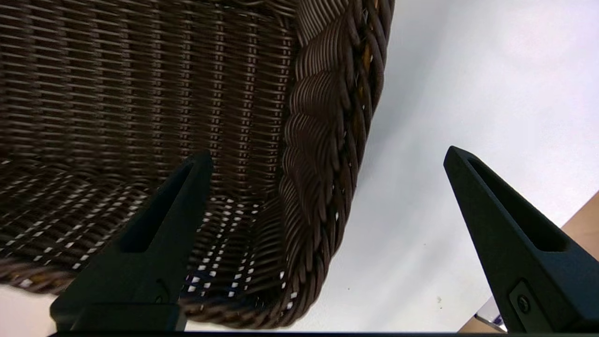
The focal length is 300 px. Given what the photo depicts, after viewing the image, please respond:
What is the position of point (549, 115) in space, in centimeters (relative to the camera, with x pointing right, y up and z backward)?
(18.9, 4.2, -22.8)

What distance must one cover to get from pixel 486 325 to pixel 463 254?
0.070m

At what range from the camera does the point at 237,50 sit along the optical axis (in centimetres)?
18.8

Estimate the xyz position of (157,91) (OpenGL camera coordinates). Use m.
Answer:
(-0.092, 0.051, -0.194)

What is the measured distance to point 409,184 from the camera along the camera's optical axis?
249mm

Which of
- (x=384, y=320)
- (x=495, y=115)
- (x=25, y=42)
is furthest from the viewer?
(x=384, y=320)

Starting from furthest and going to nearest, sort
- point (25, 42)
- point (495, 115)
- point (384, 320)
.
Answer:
point (384, 320) > point (495, 115) > point (25, 42)

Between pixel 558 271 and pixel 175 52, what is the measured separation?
0.675ft

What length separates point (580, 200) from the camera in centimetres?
24.3

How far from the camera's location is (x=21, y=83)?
0.190m

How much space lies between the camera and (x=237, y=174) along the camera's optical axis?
0.208 metres

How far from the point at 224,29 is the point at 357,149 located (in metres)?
0.126

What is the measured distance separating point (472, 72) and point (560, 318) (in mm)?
202

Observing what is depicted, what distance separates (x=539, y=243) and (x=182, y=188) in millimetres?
107

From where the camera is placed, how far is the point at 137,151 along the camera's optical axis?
0.669 feet

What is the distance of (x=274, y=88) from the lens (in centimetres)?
19.2

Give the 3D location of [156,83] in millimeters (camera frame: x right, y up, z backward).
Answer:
(-92, 56, -192)

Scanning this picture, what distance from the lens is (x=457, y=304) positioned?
0.902 feet

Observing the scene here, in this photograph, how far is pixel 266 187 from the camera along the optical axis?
21.0 cm

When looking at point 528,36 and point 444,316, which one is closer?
point 528,36

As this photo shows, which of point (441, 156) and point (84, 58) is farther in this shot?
point (441, 156)

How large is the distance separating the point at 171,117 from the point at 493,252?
0.189 metres

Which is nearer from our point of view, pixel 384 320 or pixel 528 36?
pixel 528 36
